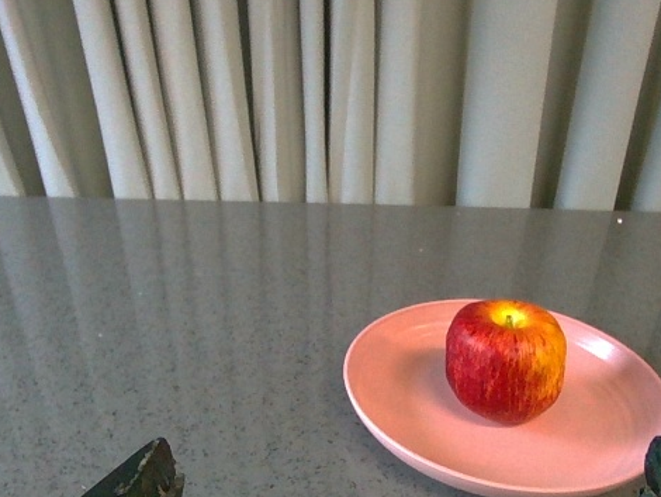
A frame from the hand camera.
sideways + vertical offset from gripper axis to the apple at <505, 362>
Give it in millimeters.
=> It's 76 mm right and 99 mm down in the gripper's frame.
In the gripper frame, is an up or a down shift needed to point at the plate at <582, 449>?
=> It's down in the gripper's frame.
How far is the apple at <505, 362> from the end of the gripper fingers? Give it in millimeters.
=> I estimate 216 mm.
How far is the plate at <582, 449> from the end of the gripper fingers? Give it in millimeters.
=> I estimate 254 mm.
